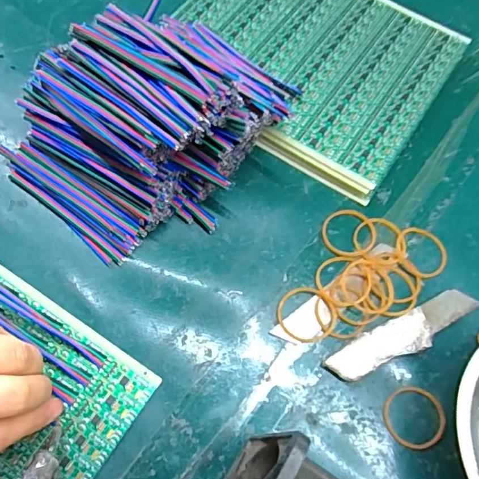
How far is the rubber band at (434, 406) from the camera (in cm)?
24.2
